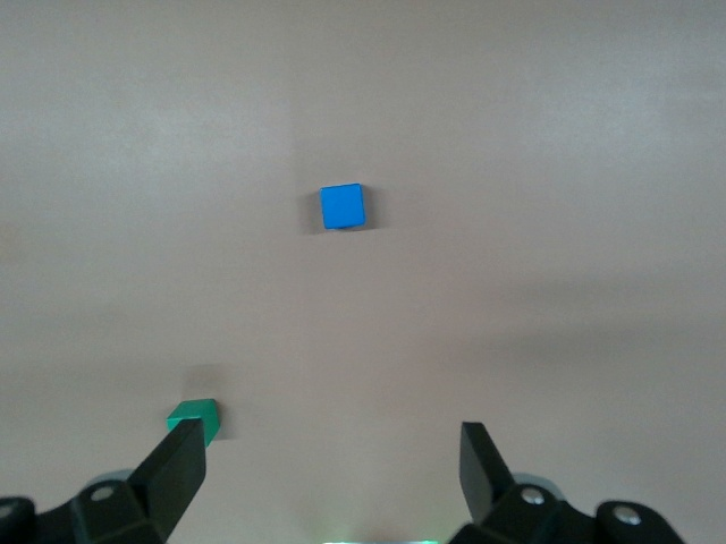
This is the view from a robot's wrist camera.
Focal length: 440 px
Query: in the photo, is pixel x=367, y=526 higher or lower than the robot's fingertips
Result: lower
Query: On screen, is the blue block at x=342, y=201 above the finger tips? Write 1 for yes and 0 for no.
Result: 1
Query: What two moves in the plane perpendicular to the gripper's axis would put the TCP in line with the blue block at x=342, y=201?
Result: left 0.6 inches / up 4.1 inches
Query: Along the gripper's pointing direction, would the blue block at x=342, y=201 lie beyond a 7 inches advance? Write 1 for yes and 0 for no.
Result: 1
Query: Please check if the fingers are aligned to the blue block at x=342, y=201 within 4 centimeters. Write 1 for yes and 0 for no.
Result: 0
